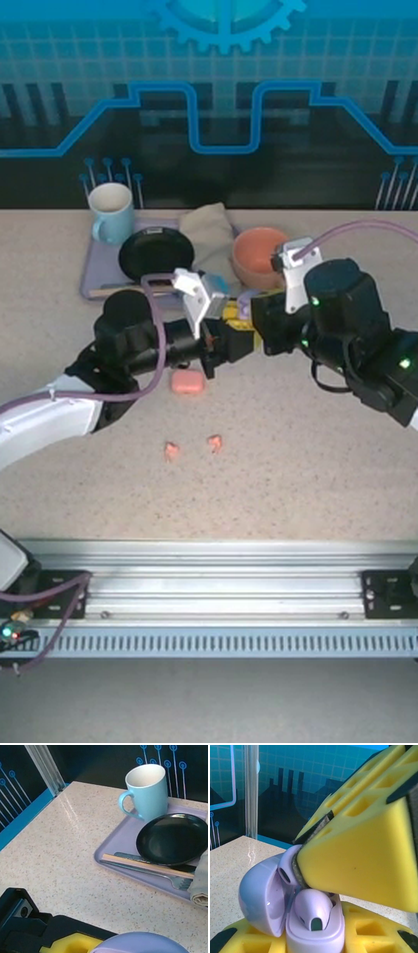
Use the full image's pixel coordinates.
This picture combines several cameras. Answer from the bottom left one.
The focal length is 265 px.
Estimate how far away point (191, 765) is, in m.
0.565
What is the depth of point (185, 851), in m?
0.513
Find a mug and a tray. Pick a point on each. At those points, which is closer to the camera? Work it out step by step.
Mug: pixel (147, 790), depth ≈ 52.1 cm
Tray: pixel (106, 849), depth ≈ 57.8 cm
Depths: 52.1 < 57.8
Closer to the camera: mug
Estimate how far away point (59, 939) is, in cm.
12.1
